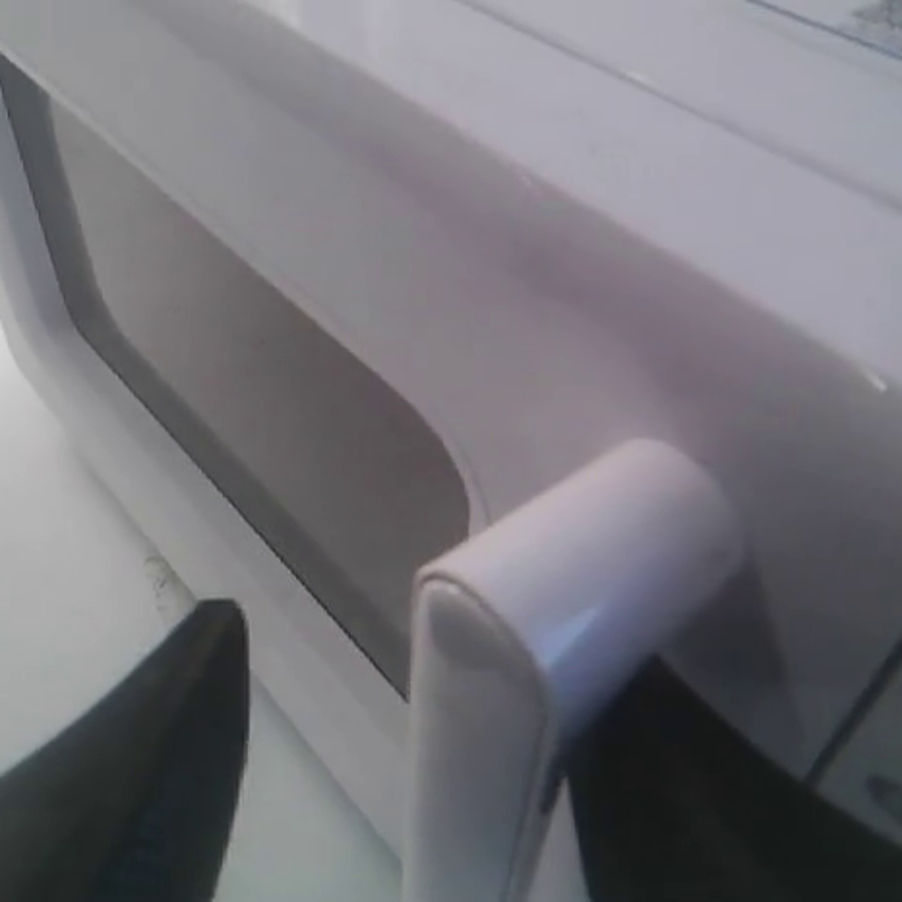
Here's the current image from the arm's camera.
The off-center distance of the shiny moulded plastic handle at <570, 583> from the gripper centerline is 0.5 inches right.
